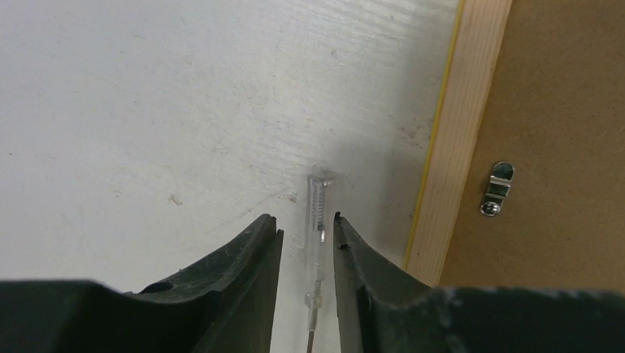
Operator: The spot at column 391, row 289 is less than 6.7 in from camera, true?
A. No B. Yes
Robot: B. Yes
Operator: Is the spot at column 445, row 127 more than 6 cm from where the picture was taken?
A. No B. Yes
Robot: B. Yes
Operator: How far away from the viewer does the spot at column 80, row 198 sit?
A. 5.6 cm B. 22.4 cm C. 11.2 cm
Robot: B. 22.4 cm
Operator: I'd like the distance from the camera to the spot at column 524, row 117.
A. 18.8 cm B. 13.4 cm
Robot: B. 13.4 cm
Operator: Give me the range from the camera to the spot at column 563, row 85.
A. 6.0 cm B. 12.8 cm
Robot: B. 12.8 cm
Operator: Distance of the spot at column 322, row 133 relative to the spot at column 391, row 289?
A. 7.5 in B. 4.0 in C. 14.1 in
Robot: B. 4.0 in
